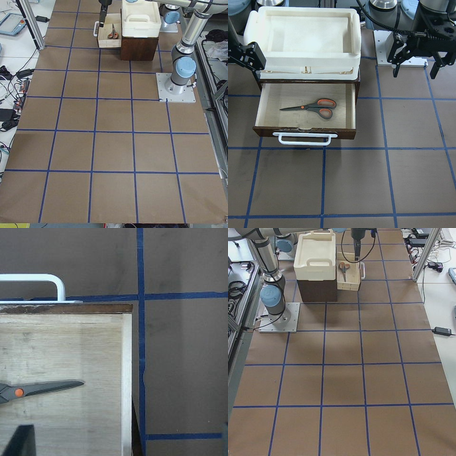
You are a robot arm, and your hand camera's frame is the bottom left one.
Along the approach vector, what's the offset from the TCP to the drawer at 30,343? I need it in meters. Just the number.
0.231
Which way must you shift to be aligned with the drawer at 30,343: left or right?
left
